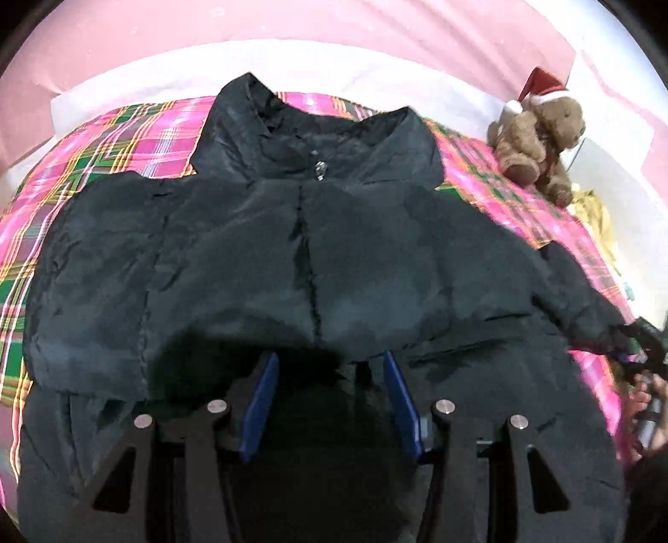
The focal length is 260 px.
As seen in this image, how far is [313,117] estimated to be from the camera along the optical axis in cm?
35.3

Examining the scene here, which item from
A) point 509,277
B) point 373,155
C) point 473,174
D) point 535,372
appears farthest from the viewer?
point 473,174

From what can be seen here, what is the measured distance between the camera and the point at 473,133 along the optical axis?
2.318ft

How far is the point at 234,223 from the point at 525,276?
263 mm

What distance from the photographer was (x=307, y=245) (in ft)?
0.474

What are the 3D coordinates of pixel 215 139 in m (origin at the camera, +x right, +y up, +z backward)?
(-0.125, 0.143, -0.234)

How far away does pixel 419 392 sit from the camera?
0.083m

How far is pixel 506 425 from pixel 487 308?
143mm

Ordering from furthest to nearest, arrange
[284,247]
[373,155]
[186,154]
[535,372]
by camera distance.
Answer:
[186,154], [373,155], [535,372], [284,247]

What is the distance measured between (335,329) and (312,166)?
166mm

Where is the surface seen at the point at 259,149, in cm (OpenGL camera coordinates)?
(-7.5, 12.6, -24.0)

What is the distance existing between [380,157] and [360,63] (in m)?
0.485

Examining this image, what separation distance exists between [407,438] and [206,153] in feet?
0.912

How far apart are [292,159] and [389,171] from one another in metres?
0.099

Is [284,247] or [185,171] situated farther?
[185,171]

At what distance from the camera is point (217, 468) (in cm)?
4.6

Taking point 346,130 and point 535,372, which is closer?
point 535,372

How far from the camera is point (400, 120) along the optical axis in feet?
0.950

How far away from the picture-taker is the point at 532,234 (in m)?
0.386

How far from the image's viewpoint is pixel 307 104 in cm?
50.7

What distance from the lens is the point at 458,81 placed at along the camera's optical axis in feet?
1.830

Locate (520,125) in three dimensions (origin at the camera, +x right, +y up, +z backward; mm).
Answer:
(537, 433, -524)
